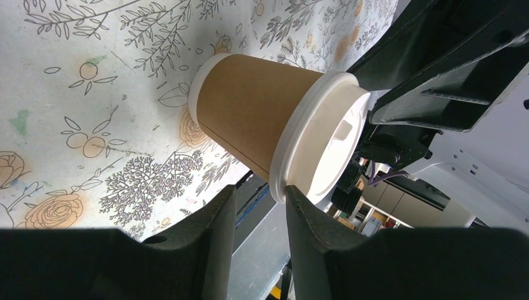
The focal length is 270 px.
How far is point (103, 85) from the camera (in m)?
0.136
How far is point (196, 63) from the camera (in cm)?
17.9
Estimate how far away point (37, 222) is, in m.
0.140
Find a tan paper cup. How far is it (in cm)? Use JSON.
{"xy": [281, 112], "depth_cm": 14.1}
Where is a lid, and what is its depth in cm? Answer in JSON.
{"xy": [320, 135], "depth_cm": 13.2}
